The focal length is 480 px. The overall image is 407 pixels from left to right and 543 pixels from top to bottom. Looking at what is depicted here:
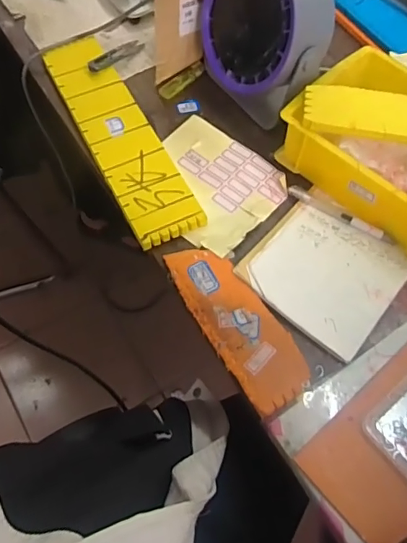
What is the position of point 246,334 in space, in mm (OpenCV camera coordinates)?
(44, 63, 483)

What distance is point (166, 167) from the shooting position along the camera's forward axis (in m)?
0.569

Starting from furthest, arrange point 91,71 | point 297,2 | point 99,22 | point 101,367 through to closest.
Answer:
point 101,367 → point 99,22 → point 91,71 → point 297,2

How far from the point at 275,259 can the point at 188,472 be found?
0.760 ft

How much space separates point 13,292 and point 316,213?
2.956ft

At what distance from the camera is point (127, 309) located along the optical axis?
1.203 m

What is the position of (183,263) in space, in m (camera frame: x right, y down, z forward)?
(-0.022, -0.009, 0.517)

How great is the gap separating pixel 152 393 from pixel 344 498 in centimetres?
78.2

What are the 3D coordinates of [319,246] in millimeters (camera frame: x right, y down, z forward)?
(130, -28, 535)

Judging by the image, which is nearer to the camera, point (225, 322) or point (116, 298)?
point (225, 322)

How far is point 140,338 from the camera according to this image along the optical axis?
119.0 cm

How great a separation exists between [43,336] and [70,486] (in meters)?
0.952

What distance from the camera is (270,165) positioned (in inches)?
23.15

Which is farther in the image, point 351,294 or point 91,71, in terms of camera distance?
point 91,71

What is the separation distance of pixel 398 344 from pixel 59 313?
0.910 metres

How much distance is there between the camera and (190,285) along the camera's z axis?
0.506 m

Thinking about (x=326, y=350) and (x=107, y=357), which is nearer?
(x=326, y=350)

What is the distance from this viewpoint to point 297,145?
0.546 metres

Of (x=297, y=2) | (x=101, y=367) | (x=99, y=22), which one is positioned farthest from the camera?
(x=101, y=367)

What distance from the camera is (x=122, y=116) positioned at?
23.85 inches

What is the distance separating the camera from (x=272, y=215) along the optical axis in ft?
1.826

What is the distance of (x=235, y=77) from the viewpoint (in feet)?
1.899

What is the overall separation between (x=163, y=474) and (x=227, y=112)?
18.09 inches
